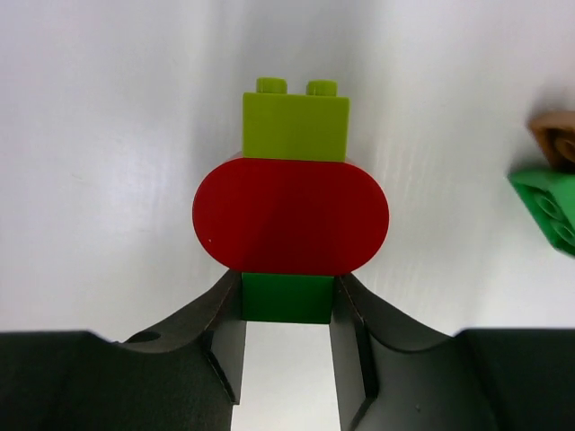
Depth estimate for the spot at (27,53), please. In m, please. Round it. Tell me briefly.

0.16 m or so.

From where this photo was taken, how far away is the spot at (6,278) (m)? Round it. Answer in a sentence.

It's roughly 0.19 m from the lens.

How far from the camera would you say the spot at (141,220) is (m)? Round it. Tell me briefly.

Roughly 0.18 m from the viewpoint.

